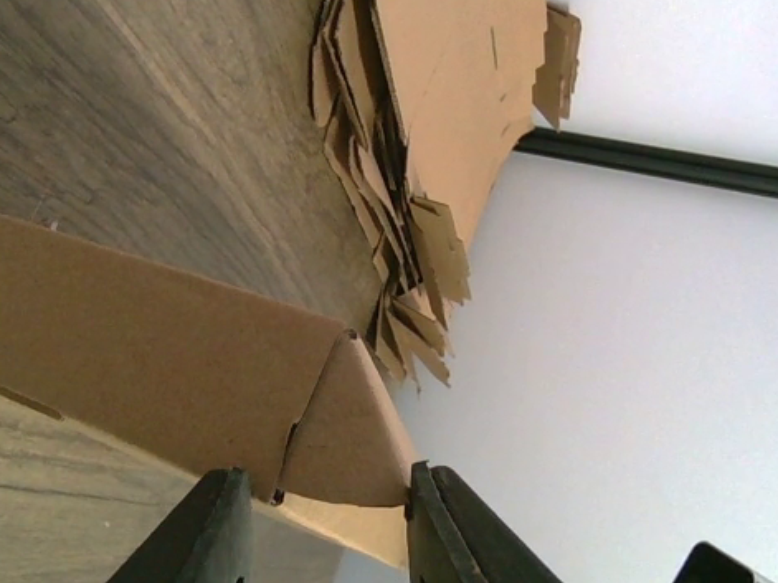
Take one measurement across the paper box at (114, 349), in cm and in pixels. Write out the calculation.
Actual size ≈ 3.0 cm
Edge pixels: (81, 427), (152, 262)
Size in pixels = √((152 − 81)² + (427 − 262)²) = 180 px
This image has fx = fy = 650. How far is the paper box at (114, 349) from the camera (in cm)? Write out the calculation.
Distance from the camera = focal length × actual size ÷ size in pixels = 650 × 3.0 ÷ 180 = 10.8 cm
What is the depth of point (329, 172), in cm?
42.9
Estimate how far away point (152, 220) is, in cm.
26.7
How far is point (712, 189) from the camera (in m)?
0.834
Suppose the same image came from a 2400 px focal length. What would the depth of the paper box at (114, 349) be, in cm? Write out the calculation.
Distance from the camera = focal length × actual size ÷ size in pixels = 2400 × 3.0 ÷ 180 = 40.0 cm
